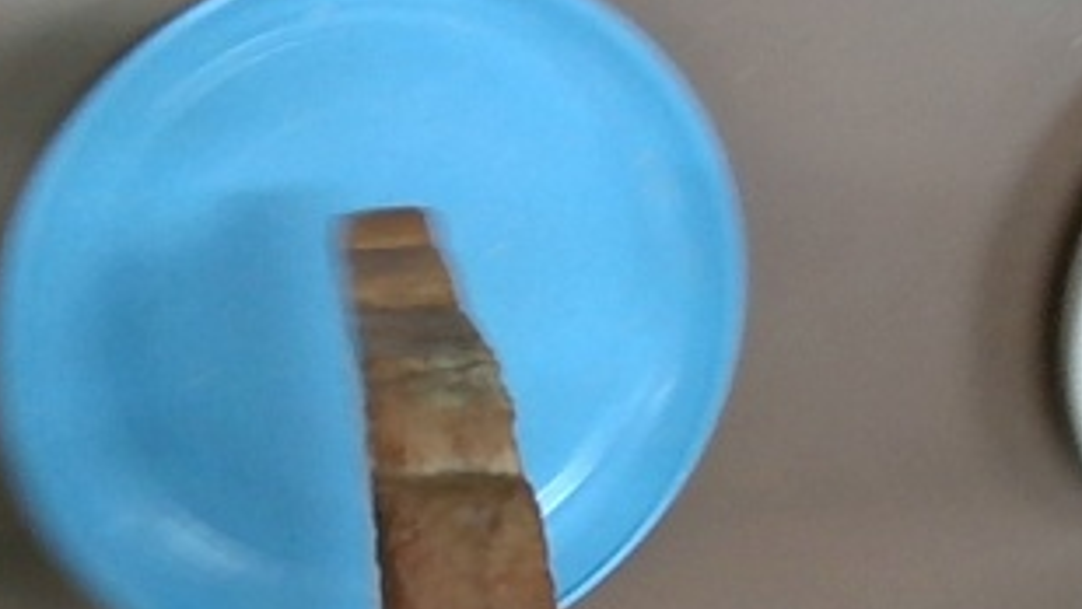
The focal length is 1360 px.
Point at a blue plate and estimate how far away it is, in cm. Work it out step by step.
Location: (169, 351)
Edges: (6, 456), (722, 162)
Span in pixels = √((722 − 6)² + (456 − 162)²) = 774 px
True span ≈ 20.2 cm
Distance from the camera = focal length × true span / span in pixels = 1360 × 20.2 / 774 = 35.5 cm
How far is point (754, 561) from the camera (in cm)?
45.8
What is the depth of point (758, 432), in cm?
43.9
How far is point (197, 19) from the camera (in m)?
0.306
